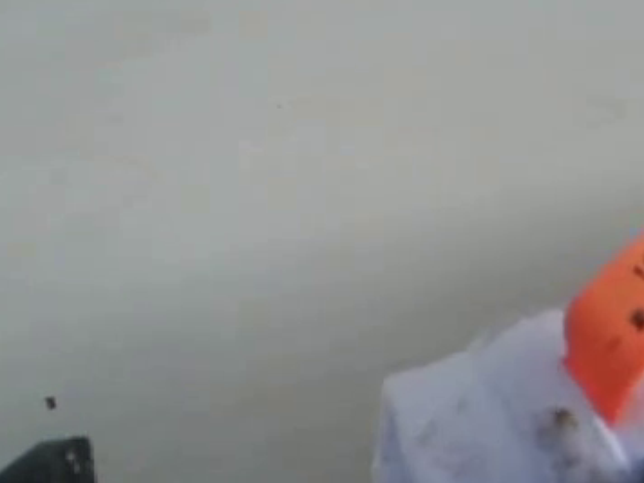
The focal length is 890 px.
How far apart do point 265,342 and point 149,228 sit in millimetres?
50

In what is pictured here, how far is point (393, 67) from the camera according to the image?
253 mm

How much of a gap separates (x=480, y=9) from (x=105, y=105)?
0.115 metres

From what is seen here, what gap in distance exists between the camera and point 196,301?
25.0 centimetres

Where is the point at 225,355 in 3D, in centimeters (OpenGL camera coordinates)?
(-2.6, -3.1, -24.4)

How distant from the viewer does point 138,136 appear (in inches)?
10.55

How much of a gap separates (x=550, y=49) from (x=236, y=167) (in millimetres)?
93

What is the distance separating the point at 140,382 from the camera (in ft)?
0.814

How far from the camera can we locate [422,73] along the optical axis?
0.250m

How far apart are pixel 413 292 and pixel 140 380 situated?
0.262 ft

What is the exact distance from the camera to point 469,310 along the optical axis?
0.230 m

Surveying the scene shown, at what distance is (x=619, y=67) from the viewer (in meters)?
0.236

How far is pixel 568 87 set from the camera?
0.238m

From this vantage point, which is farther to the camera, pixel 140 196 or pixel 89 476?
pixel 140 196

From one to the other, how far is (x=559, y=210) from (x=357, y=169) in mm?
56

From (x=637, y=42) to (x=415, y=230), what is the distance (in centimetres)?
7.7

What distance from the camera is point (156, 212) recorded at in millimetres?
260

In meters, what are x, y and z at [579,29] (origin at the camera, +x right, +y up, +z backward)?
(0.070, 0.057, -0.242)

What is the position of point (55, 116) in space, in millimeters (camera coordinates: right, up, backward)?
(-81, 38, -277)

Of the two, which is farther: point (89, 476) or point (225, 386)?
point (225, 386)

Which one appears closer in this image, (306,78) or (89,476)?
(89,476)
